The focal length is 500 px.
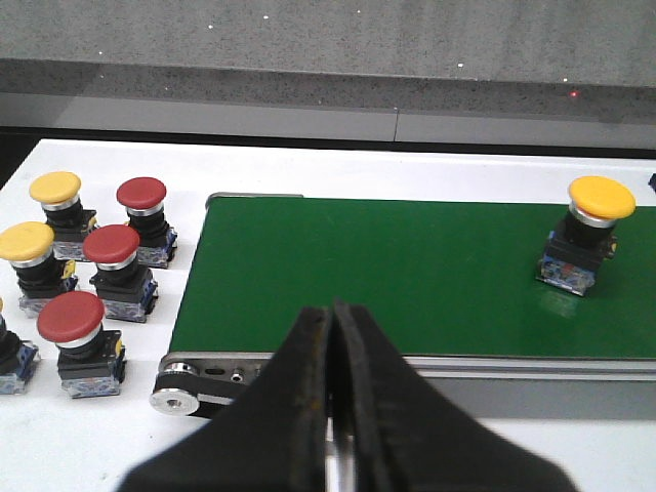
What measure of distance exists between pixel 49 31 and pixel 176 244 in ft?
1.061

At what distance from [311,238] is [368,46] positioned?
11.98 inches

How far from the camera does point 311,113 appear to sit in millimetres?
569

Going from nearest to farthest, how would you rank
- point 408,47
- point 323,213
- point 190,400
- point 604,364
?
point 190,400 < point 604,364 < point 323,213 < point 408,47

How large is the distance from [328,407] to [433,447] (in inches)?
1.62

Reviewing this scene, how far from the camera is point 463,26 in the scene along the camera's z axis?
2.125ft

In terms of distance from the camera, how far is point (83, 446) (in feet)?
1.070

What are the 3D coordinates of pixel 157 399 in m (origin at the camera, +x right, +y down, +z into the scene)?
(-0.097, 0.099, 0.285)

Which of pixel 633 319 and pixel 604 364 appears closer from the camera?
pixel 604 364

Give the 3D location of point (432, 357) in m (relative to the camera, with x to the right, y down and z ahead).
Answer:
(0.063, 0.082, 0.307)

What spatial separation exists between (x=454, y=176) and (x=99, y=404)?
16.04 inches

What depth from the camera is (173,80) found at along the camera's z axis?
0.541 metres

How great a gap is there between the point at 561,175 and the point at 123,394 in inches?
19.37

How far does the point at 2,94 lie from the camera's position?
1.842ft

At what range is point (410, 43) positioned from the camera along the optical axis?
597 millimetres

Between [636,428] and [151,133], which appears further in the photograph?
[151,133]

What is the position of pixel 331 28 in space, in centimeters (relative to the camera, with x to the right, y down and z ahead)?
(0.3, -24.1, 62.4)

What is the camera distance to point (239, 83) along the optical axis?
1.779ft

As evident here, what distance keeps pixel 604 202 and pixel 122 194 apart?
0.344 metres

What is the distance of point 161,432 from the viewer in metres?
0.335

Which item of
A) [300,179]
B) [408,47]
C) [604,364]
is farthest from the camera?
[408,47]

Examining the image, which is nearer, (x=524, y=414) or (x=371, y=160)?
(x=524, y=414)

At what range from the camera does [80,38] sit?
0.571 meters
